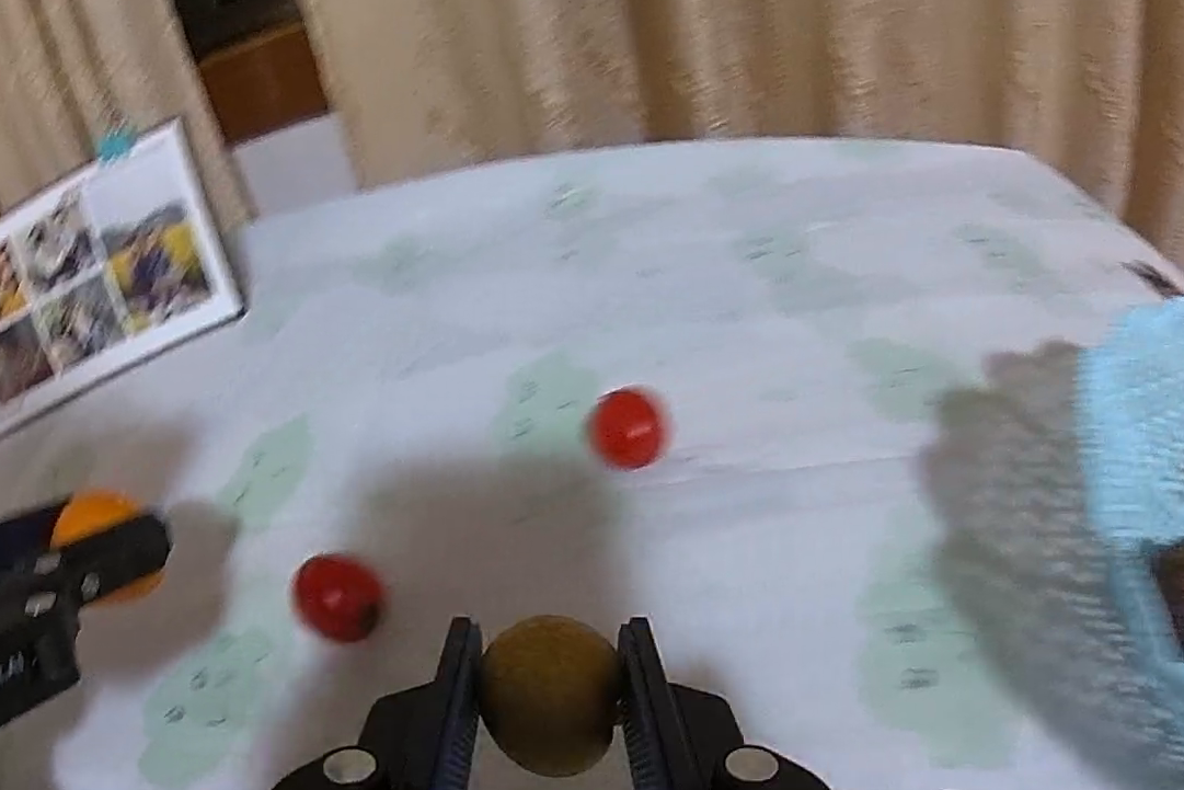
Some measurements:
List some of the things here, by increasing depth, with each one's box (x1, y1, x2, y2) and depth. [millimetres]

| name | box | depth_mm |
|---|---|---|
| red cherry tomato | [292, 554, 386, 643] | 186 |
| red cherry tomato | [588, 388, 667, 470] | 221 |

